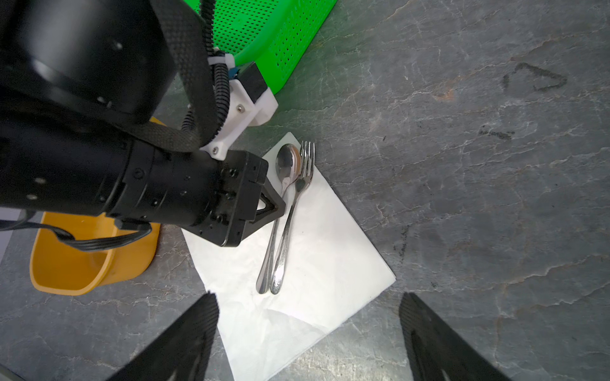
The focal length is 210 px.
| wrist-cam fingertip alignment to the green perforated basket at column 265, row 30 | Left: 38 millimeters, up: 117 millimeters. |
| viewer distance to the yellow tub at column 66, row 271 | 303 millimeters. |
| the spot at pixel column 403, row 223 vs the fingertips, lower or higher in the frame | Higher. |
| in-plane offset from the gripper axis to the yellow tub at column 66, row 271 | Left: 338 millimeters, down: 154 millimeters. |
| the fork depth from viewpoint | 270 millimeters. |
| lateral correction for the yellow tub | Left: 338 millimeters. |
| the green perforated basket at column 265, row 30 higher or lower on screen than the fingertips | Higher. |
